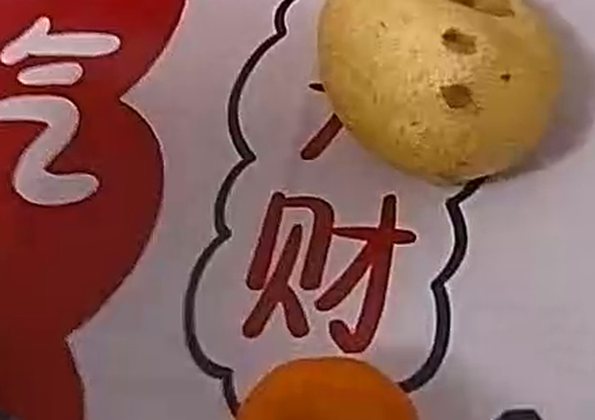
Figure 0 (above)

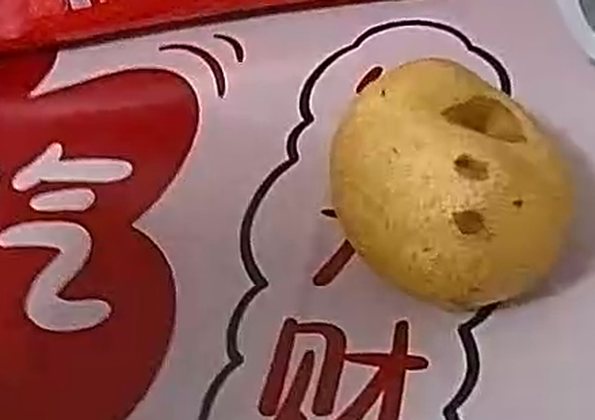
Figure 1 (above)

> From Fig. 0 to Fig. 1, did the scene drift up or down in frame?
Down.
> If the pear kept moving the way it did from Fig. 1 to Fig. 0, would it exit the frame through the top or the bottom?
The top.
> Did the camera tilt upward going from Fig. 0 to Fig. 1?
Yes.
